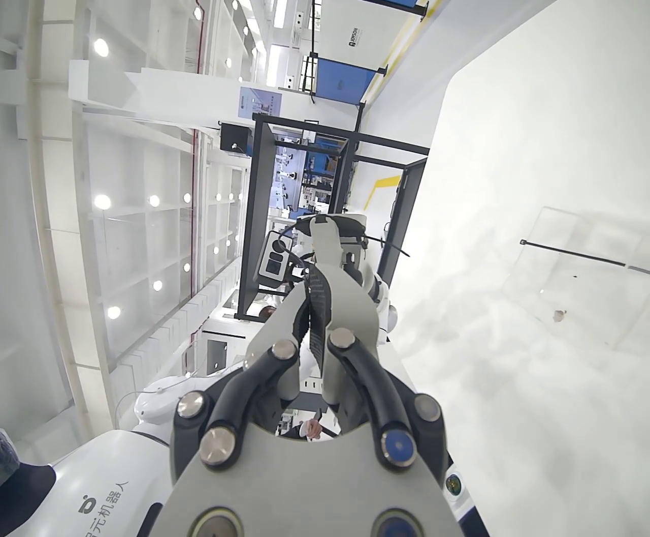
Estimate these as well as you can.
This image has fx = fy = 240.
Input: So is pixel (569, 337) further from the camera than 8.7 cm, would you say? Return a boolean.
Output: true
